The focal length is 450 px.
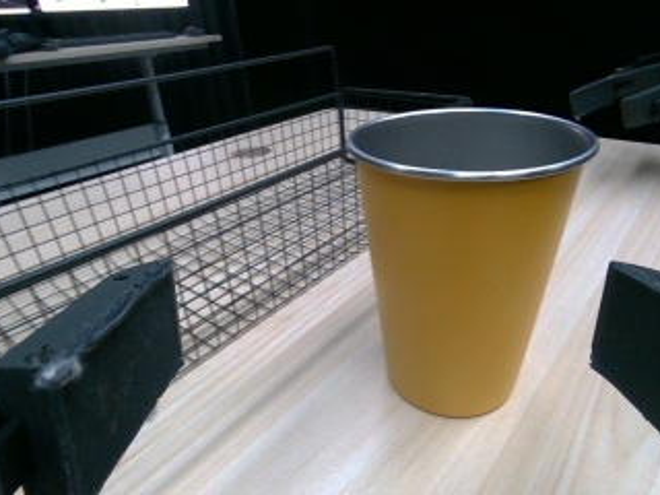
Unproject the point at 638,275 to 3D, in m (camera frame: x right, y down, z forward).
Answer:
(0.058, 0.005, 0.081)

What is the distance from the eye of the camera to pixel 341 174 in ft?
1.51

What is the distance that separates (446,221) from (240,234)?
244mm

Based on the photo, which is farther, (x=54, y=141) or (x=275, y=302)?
(x=54, y=141)

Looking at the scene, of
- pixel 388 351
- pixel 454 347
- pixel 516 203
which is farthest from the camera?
pixel 388 351

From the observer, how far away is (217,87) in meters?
2.54

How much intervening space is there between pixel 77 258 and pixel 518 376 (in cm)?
18.8

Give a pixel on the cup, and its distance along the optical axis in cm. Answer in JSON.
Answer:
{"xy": [467, 256], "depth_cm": 13.8}

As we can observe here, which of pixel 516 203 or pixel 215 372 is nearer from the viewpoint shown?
pixel 516 203

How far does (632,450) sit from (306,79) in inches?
67.72

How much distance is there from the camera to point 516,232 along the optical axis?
133 mm

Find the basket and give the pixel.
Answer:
(168, 238)

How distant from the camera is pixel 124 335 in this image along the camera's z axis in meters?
0.07

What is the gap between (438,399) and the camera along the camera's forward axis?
18.1 cm

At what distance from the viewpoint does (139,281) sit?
79mm

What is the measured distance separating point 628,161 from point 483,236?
405 millimetres

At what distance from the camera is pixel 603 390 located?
0.628ft

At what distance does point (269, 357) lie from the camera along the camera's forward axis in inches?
9.00

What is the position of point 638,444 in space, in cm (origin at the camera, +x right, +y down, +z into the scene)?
(11.9, 7.6, 16.7)
